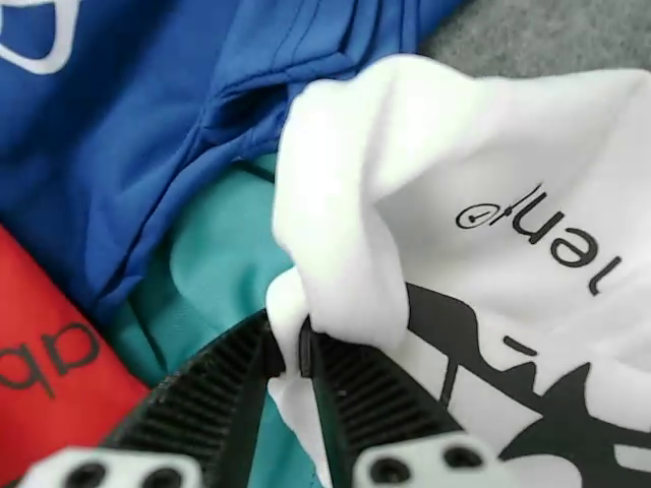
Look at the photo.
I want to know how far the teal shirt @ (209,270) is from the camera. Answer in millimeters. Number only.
142

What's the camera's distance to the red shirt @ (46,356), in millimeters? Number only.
127

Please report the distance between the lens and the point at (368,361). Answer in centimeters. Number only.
10.1

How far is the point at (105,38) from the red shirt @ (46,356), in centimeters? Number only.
9.1

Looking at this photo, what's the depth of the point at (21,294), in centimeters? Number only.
12.7

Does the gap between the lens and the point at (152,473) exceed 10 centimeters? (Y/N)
N

